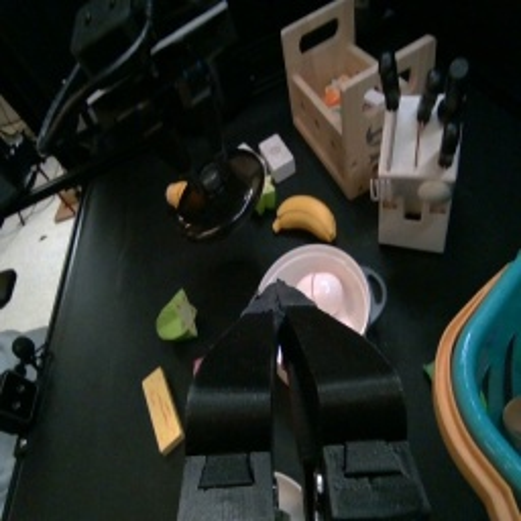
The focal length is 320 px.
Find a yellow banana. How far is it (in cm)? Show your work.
Position in the image: (310, 214)
Endpoints: (278, 210), (334, 221)
Apparent size = sqrt((334 - 278)^2 + (221 - 210)^2) = 57 px
Physical size ≈ 7.6 cm
Distance from the camera = focal length * physical size / apparent size = 320 * 7.6 / 57 = 42.7 cm
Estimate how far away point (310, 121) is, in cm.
49.5
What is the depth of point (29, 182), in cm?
69.5
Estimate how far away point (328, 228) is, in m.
0.398
